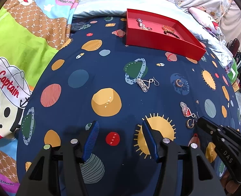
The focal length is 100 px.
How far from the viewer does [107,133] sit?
0.425 ft

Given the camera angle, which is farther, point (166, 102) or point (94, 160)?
point (166, 102)

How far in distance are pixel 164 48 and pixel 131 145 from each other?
23.3 cm

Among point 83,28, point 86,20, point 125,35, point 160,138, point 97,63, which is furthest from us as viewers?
point 86,20

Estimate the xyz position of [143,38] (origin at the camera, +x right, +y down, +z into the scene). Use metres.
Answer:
(0.053, -0.138, 0.195)

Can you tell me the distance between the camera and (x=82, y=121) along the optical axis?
0.437ft

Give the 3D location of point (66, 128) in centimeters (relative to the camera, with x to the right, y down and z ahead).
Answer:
(-8.0, 4.5, 12.6)

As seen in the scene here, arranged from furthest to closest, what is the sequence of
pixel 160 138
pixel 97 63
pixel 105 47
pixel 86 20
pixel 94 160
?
pixel 86 20
pixel 105 47
pixel 97 63
pixel 94 160
pixel 160 138

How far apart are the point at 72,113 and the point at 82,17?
16.91 inches

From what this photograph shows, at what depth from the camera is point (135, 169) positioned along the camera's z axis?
4.26 inches

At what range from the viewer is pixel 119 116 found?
0.14 m

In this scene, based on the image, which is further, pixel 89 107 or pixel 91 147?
pixel 89 107

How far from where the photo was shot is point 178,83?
178 millimetres

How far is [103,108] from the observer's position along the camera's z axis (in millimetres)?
145

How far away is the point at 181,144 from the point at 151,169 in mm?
64

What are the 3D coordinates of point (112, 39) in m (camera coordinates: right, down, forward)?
(-0.021, -0.154, 0.228)

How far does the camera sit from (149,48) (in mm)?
219

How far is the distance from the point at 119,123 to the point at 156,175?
9.9cm

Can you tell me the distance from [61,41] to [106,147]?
1.108 ft

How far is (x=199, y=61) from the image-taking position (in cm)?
22.7

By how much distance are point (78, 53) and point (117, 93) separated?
0.14 metres

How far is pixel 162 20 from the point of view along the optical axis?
0.30m
